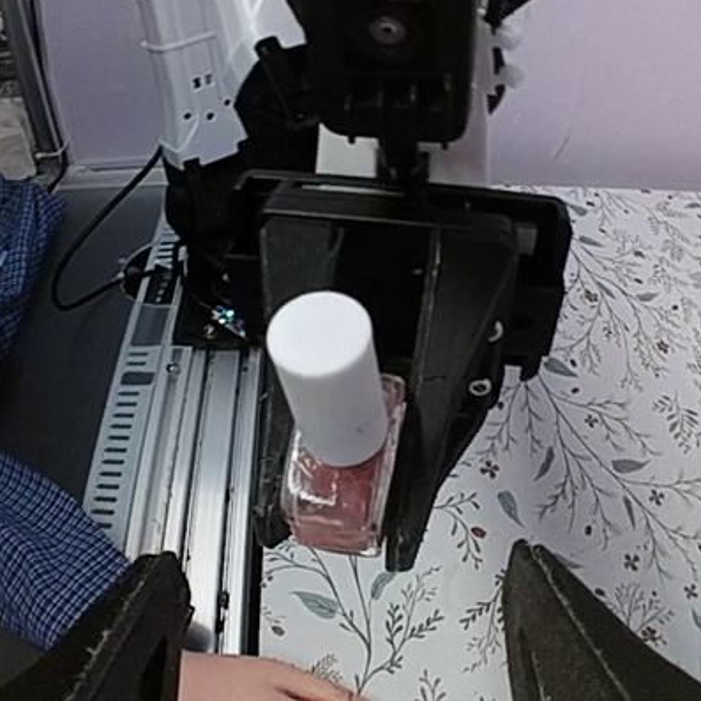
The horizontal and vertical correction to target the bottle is 1 mm right and 30 mm up.
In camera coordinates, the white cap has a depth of 85 mm.
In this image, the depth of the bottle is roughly 90 mm.
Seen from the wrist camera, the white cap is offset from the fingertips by 3 mm left.
